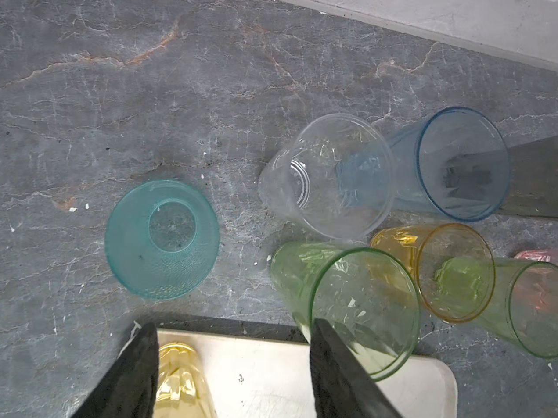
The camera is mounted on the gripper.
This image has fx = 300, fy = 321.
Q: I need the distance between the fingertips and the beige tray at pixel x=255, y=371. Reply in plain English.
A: The distance from the fingertips to the beige tray is 26.6 cm.
